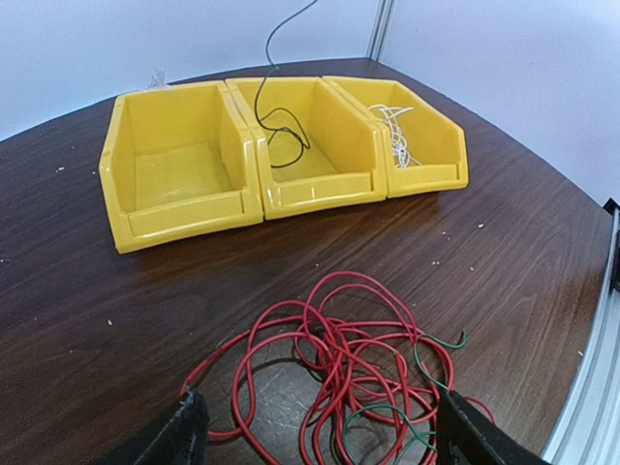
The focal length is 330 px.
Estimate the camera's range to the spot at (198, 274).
Around 24.6 cm.

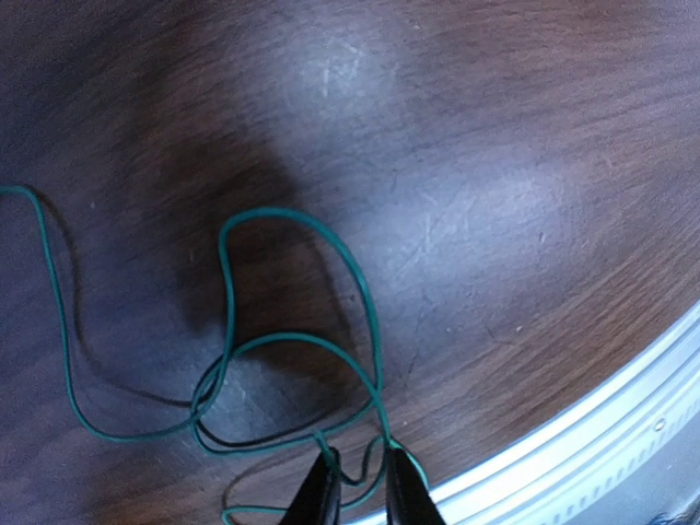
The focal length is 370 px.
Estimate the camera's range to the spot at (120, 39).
Around 6.6 cm.

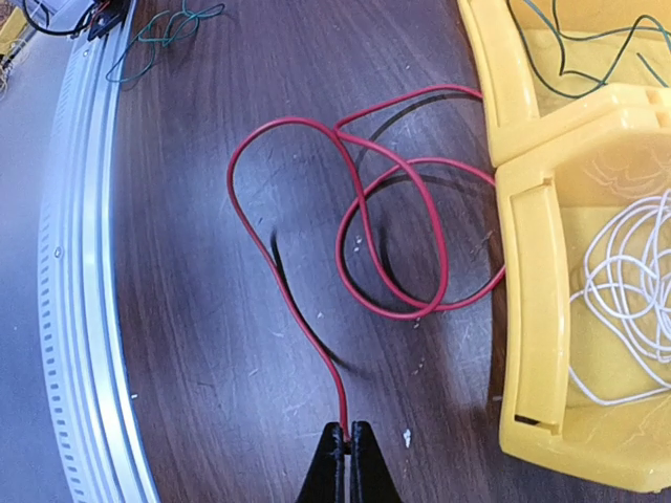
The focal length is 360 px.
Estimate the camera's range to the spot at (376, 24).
Around 21.1 cm.

